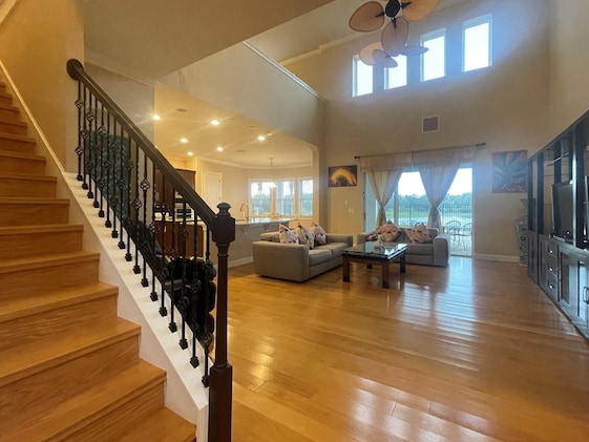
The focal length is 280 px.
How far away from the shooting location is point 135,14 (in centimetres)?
240

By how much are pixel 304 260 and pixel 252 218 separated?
6.29m

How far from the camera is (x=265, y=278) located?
4445 mm

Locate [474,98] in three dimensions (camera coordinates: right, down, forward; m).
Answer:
(3.86, -2.65, 5.84)

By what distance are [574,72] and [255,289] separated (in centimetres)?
586

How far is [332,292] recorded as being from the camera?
3700 mm

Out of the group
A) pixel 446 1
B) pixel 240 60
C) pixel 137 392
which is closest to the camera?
pixel 137 392

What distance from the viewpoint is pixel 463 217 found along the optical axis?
20.7 ft

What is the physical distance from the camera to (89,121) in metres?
2.02

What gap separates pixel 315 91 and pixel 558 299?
6381 mm

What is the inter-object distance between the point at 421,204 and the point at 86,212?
658 centimetres

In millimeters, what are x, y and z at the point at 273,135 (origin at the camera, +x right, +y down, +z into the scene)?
(-472, -1962, 6372)

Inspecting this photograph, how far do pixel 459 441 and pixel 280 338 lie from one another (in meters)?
1.41

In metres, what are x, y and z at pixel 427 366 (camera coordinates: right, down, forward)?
(0.94, 1.02, 2.00)

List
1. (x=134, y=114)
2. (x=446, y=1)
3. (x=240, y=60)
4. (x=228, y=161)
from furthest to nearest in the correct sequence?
(x=228, y=161) → (x=446, y=1) → (x=240, y=60) → (x=134, y=114)

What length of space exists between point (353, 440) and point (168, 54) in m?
3.69

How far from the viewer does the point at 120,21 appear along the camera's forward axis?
252 cm

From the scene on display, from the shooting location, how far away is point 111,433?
3.85 feet

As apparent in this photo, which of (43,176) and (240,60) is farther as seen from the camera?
(240,60)

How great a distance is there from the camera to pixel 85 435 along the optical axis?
1.10 m

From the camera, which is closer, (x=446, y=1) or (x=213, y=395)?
(x=213, y=395)

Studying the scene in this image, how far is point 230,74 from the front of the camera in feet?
14.9

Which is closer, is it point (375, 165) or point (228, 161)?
point (375, 165)
